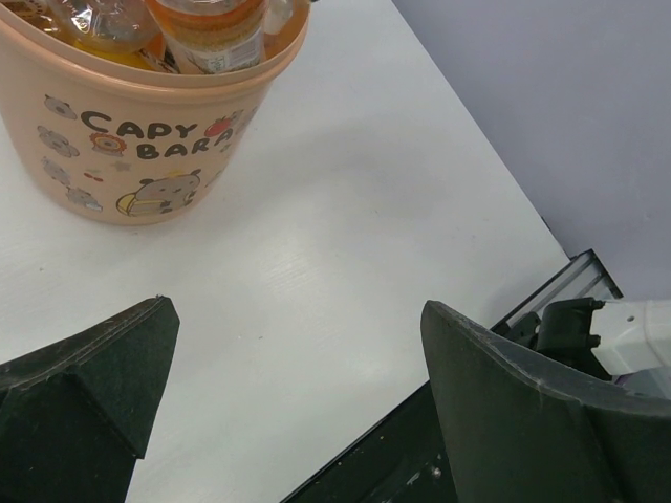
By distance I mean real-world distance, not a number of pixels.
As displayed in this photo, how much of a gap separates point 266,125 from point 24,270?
0.325 m

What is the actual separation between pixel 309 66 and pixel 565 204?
486 mm

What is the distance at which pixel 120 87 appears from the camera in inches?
9.79

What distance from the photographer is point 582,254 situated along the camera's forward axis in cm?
78.3

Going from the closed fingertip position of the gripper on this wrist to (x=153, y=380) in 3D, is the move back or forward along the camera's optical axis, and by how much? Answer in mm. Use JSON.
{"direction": "back", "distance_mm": 21}

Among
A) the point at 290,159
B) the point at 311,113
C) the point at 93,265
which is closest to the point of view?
the point at 93,265

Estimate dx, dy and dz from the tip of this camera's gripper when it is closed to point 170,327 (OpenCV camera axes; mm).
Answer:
(-40, 6, -7)

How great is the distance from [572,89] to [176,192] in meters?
0.630

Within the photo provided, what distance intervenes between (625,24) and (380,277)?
1.605 feet

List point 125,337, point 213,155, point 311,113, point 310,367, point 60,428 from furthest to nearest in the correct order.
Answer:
point 311,113, point 310,367, point 213,155, point 125,337, point 60,428

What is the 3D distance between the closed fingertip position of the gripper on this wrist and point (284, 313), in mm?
355

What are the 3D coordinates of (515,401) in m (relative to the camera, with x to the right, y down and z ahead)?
(0.031, 0.026, 0.081)

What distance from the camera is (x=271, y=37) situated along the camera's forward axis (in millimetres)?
308

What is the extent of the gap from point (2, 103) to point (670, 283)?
87.8cm

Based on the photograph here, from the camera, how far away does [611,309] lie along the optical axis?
48.4cm

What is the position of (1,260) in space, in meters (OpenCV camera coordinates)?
(-0.302, 0.008, 0.392)

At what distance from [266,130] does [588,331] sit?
435 mm

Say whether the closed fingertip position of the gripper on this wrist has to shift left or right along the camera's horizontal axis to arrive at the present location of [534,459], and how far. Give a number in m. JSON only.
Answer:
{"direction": "right", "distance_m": 0.045}

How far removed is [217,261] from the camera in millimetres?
485

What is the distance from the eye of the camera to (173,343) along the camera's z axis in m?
0.143

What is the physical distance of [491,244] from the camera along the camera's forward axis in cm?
68.9

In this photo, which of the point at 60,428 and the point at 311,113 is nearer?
the point at 60,428

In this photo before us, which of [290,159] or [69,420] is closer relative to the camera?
[69,420]

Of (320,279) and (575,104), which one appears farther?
(575,104)

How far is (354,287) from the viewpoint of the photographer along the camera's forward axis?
1.811 ft

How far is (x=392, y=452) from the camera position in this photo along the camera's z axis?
1.622ft

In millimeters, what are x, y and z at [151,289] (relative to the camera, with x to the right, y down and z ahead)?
(-184, 38, 443)
